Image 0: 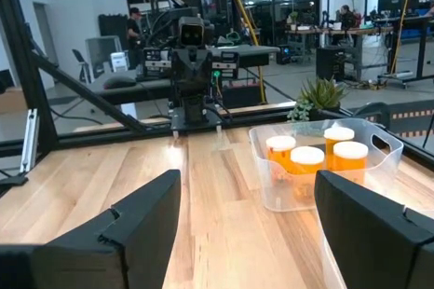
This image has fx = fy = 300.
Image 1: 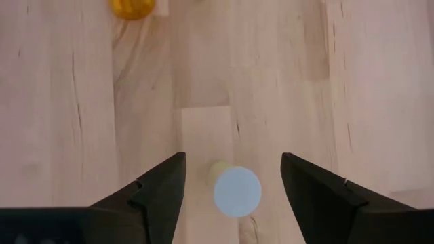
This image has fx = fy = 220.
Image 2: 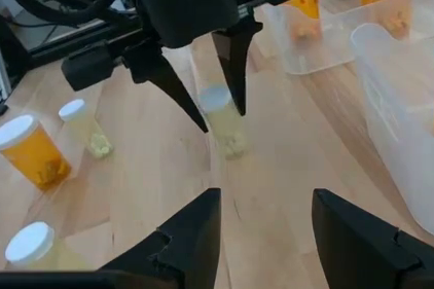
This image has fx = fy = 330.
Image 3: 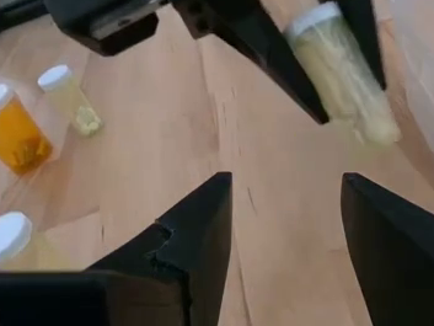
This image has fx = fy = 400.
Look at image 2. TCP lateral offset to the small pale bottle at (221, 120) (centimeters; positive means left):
2.5
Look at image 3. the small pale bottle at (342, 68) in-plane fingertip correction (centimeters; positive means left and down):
-2.5, -1.8
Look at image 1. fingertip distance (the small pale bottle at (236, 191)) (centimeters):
1.9
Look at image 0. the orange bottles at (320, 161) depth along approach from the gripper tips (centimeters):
26.5
